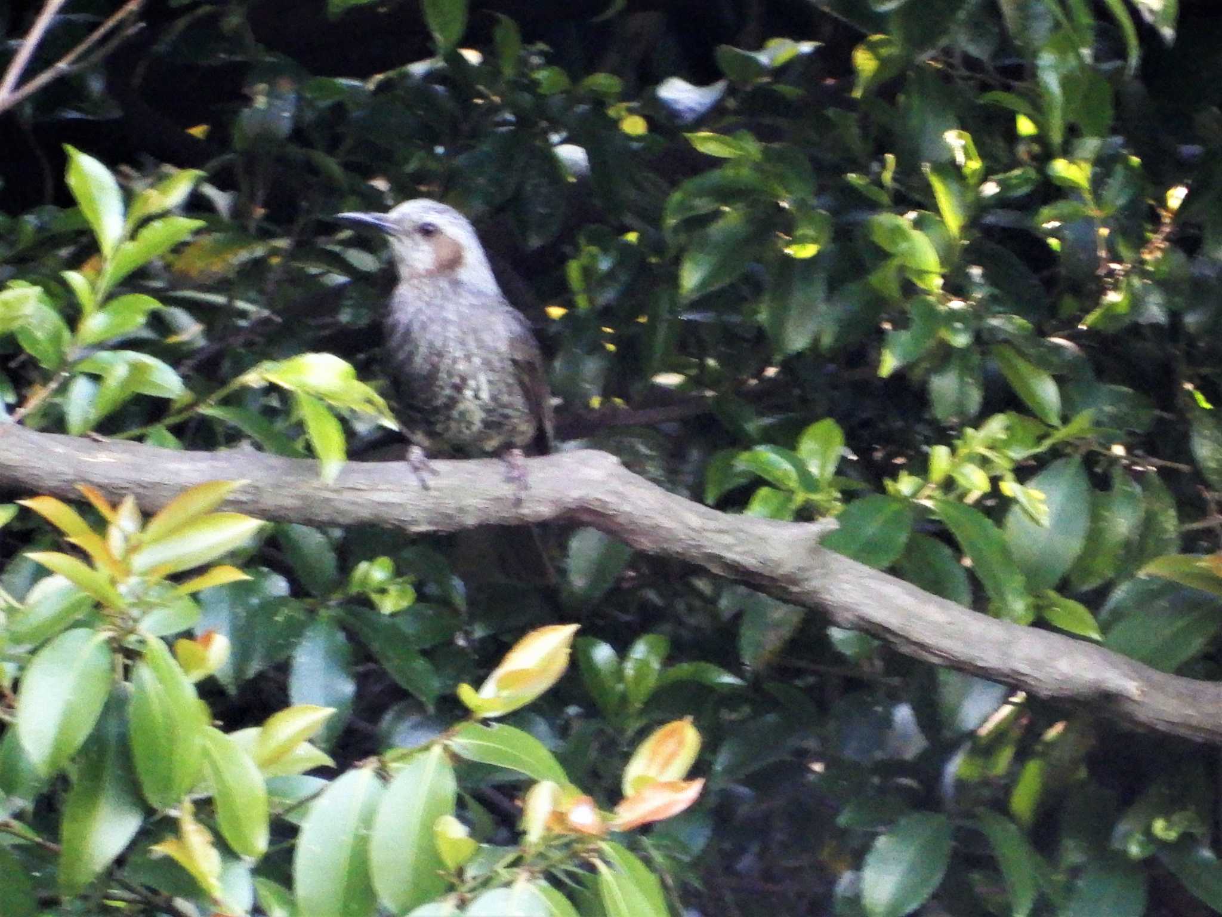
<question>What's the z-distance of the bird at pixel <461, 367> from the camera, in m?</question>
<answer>1.28 m</answer>
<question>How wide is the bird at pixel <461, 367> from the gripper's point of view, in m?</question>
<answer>0.10 m</answer>
